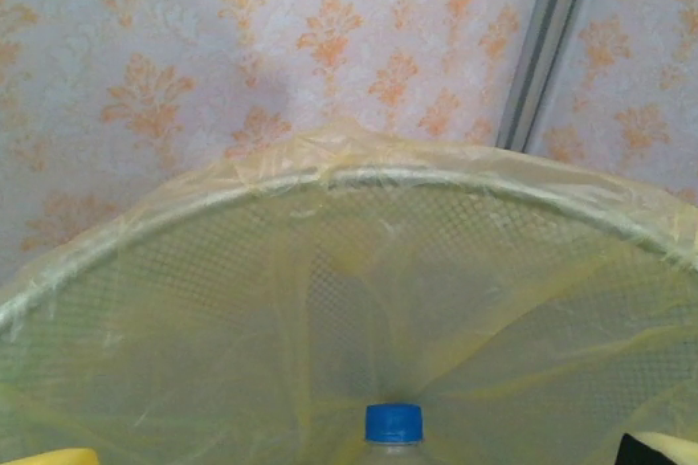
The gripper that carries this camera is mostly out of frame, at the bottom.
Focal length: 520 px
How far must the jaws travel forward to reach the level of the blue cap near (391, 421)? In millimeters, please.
About 133 millimeters

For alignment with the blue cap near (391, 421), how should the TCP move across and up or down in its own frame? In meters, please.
Right 0.018 meters / down 0.112 meters

